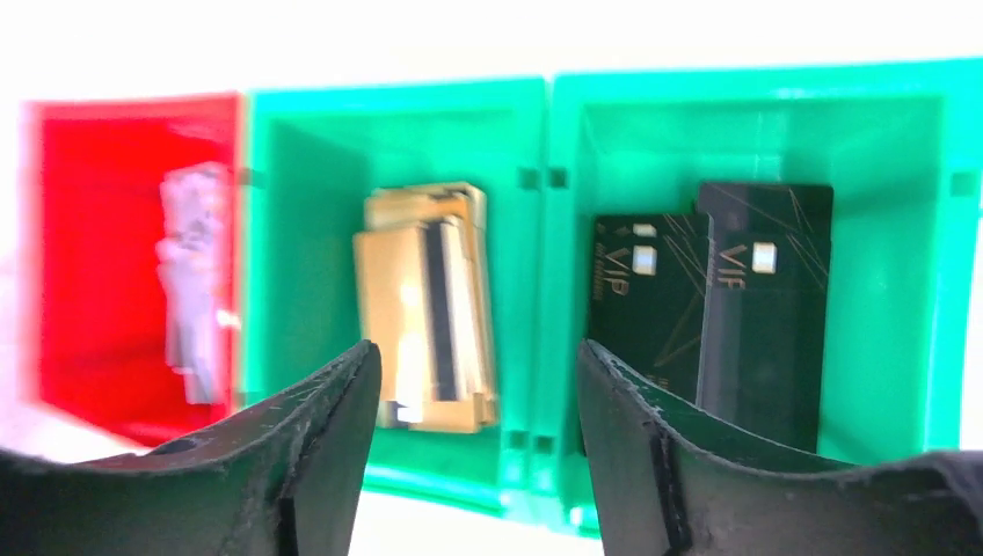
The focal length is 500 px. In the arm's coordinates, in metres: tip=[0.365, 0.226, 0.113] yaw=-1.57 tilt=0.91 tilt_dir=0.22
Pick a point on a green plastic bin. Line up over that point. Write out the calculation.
Green plastic bin: pixel (868, 127)
Going straight down, the gripper lands at: (532, 328)
Gap right in the image ≈ 0.116 m
Gap up in the image ≈ 0.069 m
Image right, in the arm's axes = (cos(yaw), sin(yaw)) = (cos(-1.57), sin(-1.57)) = (0.001, -1.000)
Image up, in the arm's axes = (-sin(yaw), cos(yaw)) = (1.000, 0.001)
Move = gap right × image right + gap up × image up = 0.116 × (0.001, -1.000) + 0.069 × (1.000, 0.001) = (0.069, -0.116) m
Goal = tip + move = (0.365, 0.226) + (0.069, -0.116) = (0.434, 0.110) m
Distance to move = √(0.069² + (-0.116)²) = 0.135 m
Already lined up (within 0.02 m)? 0.135 ≥ 0.02, so no
